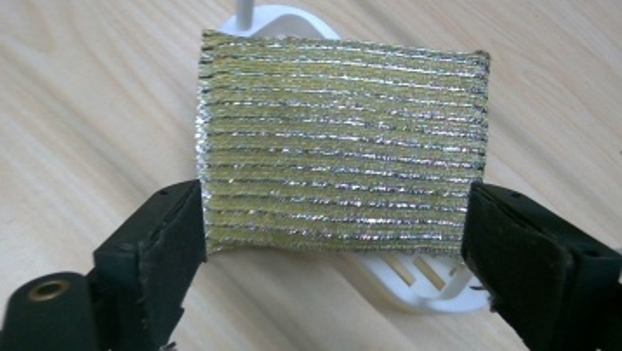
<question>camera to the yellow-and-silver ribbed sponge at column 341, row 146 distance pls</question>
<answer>14.9 cm</answer>
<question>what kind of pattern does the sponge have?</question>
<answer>it has shiny silver stripes running across a yellowish ribbed surface.</answer>
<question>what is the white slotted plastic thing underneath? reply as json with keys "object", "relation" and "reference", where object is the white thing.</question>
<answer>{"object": "white slotted plastic thing", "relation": "under", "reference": "sponge"}</answer>
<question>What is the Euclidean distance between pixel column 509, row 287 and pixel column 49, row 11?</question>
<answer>23.1 cm</answer>
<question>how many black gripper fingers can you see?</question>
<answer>two fingers</answer>
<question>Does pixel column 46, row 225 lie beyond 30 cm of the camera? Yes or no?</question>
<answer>no</answer>
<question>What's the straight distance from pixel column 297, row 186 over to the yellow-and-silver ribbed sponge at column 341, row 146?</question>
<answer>2.3 cm</answer>
